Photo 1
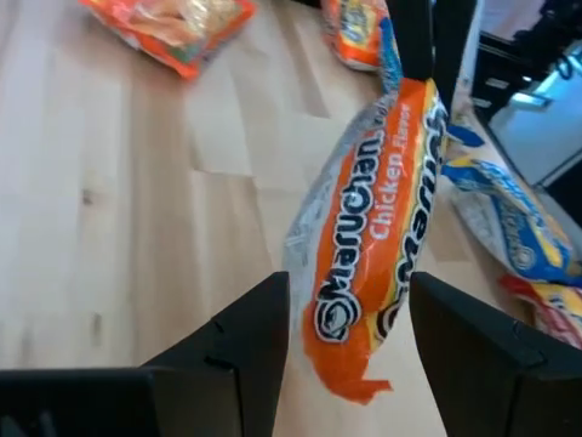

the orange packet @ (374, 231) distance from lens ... 11.4 centimeters
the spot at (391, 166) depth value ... 12.0 centimeters
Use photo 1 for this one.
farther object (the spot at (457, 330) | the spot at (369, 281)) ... the spot at (369, 281)
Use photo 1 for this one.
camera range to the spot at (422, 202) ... 11.9 centimeters
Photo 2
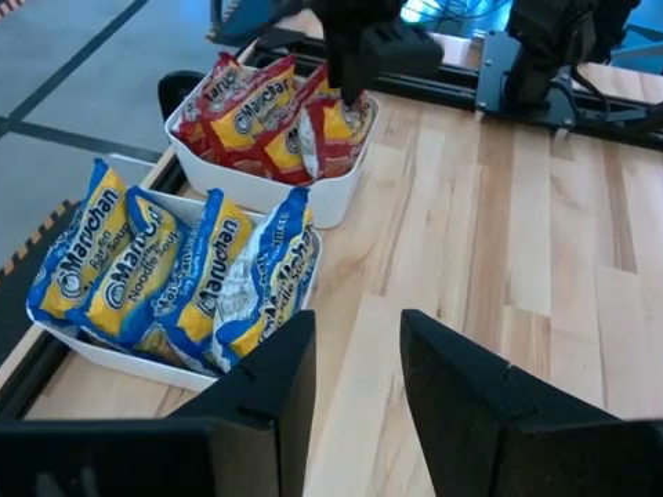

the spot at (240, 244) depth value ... 35.6 centimeters
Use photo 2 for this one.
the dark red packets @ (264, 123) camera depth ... 45.4 centimeters
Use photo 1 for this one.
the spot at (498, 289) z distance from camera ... 30.9 centimeters
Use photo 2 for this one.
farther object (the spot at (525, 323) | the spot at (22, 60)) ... the spot at (22, 60)
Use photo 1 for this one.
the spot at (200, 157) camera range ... 28.0 centimeters
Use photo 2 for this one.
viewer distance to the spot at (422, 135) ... 59.2 centimeters
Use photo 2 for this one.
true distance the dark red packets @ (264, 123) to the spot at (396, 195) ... 17.1 centimeters
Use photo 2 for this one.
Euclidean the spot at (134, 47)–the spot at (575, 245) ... 253.9 centimeters
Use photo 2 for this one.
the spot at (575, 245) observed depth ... 49.0 centimeters
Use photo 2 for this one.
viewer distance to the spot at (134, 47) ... 236.8 centimeters
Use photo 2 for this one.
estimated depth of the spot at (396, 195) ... 52.3 centimeters
